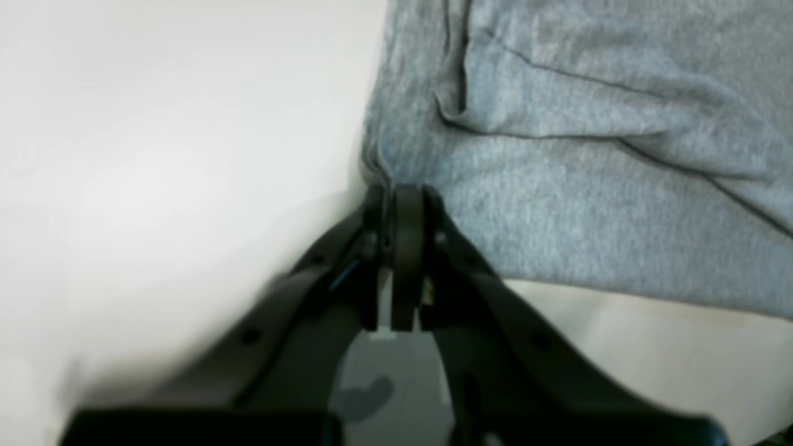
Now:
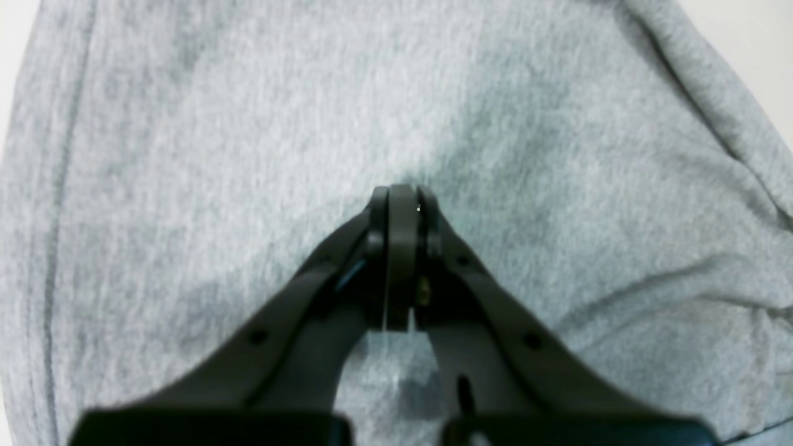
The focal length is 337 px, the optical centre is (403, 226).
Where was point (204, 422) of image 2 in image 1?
on the gripper
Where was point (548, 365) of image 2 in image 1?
on the gripper
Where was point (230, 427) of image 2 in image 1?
on the gripper
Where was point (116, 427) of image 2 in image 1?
on the gripper
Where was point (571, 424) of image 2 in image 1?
on the gripper
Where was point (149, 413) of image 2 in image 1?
on the gripper
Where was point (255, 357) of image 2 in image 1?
on the gripper
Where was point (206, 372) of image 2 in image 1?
on the gripper
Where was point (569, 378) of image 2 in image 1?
on the gripper
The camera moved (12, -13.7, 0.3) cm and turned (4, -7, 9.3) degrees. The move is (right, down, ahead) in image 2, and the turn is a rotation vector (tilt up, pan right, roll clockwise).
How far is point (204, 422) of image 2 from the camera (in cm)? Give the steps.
Same point in image 1: it moves with the camera, so can't triangulate
Depth ~ 4.0 cm
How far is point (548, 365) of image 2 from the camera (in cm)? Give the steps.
Same point in image 1: it moves with the camera, so can't triangulate
Depth ~ 5.9 cm
